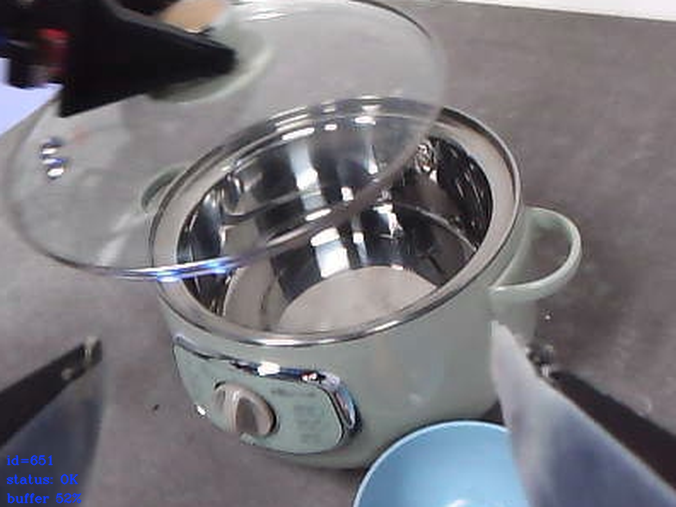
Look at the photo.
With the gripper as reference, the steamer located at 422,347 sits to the right.
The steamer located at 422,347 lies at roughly 40 centimeters from the camera.
